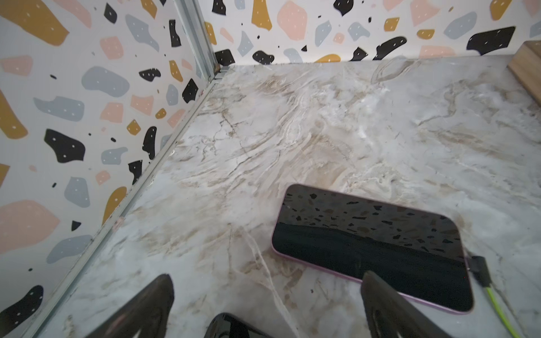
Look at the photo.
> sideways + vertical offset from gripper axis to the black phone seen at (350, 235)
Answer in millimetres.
Shift 72 mm to the right and 29 mm down.
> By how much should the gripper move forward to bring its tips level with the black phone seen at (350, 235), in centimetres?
6.3 cm more.
